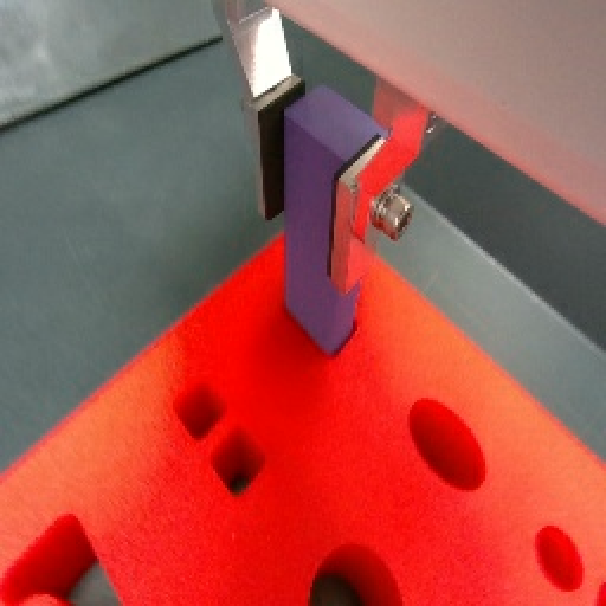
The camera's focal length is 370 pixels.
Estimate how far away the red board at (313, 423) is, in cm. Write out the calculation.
Real size ≈ 22.6 cm
Edges: (65, 423), (557, 423)
Size in the image = 557 - 65 = 492 px
Depth = focal length * real size / size in the image = 370 * 22.6 / 492 = 17.0 cm
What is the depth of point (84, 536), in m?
0.155
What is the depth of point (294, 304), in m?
0.184
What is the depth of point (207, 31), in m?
0.411
